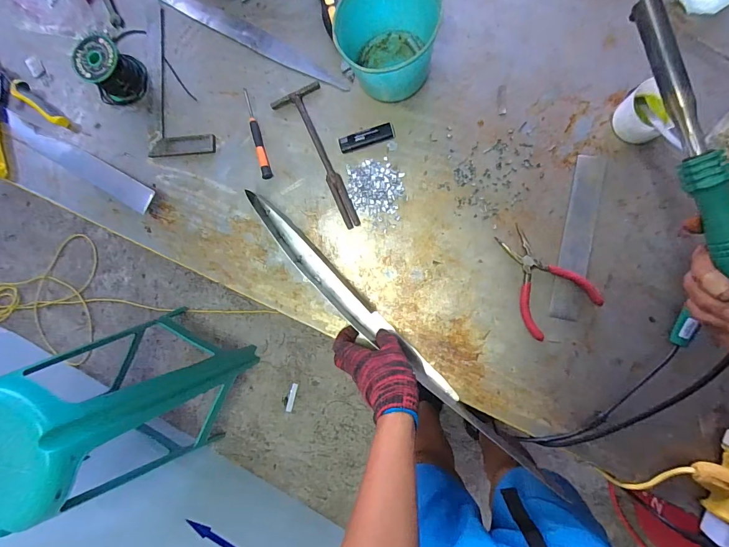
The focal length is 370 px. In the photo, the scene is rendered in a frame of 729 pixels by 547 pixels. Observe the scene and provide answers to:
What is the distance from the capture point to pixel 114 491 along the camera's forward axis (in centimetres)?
88.0

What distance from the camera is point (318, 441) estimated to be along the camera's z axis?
1.321 meters

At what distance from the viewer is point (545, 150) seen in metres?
0.521

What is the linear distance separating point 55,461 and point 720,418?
42.20 inches

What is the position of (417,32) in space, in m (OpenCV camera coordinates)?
(0.076, -0.348, 0.538)

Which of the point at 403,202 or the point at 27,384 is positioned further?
the point at 27,384

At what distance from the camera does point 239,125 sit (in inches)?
22.85

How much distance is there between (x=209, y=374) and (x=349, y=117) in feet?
3.183

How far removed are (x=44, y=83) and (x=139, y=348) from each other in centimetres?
92.0

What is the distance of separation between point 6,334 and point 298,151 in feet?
7.001

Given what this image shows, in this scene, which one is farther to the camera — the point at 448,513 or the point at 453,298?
the point at 448,513

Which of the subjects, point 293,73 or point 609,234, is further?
point 293,73

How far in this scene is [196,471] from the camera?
1.236m

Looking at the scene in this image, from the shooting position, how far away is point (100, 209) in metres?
0.627

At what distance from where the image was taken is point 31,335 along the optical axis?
1.540m

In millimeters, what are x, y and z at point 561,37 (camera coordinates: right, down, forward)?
(274, -328, 520)

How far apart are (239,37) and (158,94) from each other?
160 millimetres

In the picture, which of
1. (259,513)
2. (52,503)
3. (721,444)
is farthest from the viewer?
(259,513)

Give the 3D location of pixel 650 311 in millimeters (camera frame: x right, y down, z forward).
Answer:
(379, 51, 496)

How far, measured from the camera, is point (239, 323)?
4.563ft

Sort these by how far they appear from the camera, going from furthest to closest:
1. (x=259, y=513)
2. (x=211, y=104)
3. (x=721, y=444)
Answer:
(x=259, y=513) > (x=211, y=104) > (x=721, y=444)

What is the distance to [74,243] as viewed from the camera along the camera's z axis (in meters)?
1.509

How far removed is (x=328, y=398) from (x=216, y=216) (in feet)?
3.033
